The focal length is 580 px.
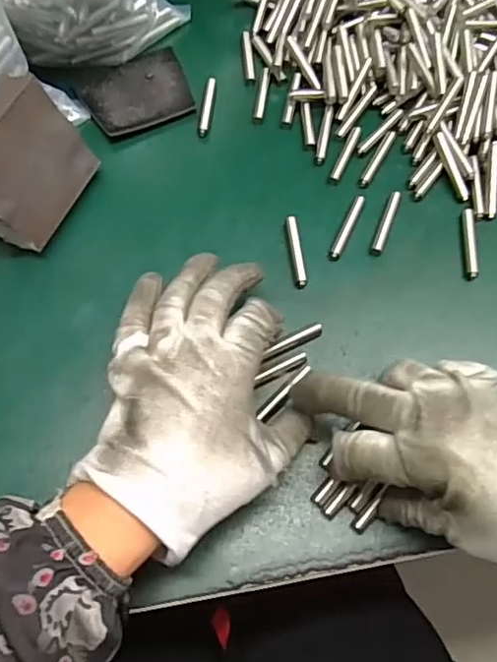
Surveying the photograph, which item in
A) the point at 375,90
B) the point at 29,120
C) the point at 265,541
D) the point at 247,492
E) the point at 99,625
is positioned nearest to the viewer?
the point at 99,625

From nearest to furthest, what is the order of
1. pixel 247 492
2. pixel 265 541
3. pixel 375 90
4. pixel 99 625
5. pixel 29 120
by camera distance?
pixel 99 625
pixel 247 492
pixel 265 541
pixel 29 120
pixel 375 90

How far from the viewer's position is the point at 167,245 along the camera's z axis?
0.374 metres

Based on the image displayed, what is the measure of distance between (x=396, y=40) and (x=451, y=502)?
33.2 cm

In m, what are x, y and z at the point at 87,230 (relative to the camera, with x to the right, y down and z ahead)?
(-0.105, -0.066, 0.379)

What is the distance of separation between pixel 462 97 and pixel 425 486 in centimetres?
27.9

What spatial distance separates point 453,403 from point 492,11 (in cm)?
35.8

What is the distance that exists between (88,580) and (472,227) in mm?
298

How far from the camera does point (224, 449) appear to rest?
26.5cm

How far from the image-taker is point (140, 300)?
325 mm

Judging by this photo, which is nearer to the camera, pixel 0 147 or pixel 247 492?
pixel 247 492

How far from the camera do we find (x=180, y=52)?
43.9 cm

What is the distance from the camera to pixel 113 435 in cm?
27.6

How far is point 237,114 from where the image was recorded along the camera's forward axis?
1.366 feet

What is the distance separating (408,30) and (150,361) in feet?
1.029

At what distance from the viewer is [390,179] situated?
38.8 centimetres

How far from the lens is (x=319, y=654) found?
0.400m

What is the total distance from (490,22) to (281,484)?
1.247 ft

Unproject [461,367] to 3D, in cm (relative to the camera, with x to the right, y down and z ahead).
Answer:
(10.6, 1.8, 28.5)

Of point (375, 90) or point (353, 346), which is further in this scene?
point (375, 90)

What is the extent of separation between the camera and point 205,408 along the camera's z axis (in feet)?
0.875

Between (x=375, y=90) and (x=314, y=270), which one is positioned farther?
(x=375, y=90)

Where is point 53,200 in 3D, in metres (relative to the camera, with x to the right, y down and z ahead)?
(-0.121, -0.081, 0.361)
